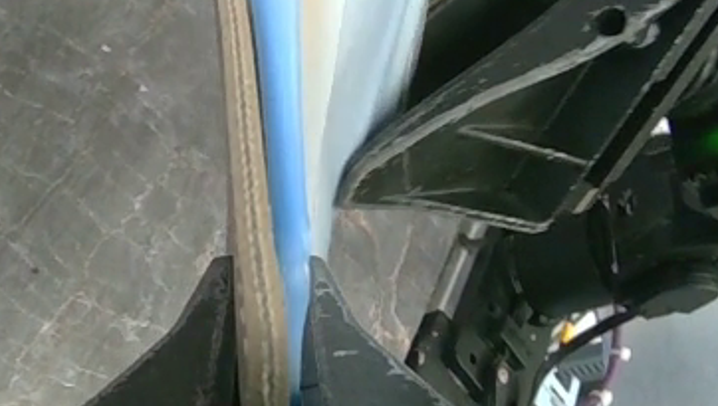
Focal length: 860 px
Q1. Figure out whether the spot at (x=278, y=321) or the spot at (x=417, y=157) is nearer the camera. Return JSON.
A1. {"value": "spot at (x=278, y=321)"}

Q2. Is the spot at (x=488, y=327) nearer to the camera than the spot at (x=508, y=103), or the other way round? Return JSON.
A2. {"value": "spot at (x=508, y=103)"}

Q3. The spot at (x=52, y=383) — depth? I need it in meters. Return JSON.
A3. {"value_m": 0.304}

Q4. how far between the spot at (x=508, y=103) and the spot at (x=498, y=66)
I need it in meters. Return JSON.
A4. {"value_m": 0.013}

Q5. How far does the spot at (x=10, y=313) lie from the point of view of this shot? I need it in meters. Return JSON.
A5. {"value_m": 0.299}

Q6. How far does the camera sit from the spot at (x=498, y=66)? I need it in meters. Return JSON.
A6. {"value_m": 0.213}

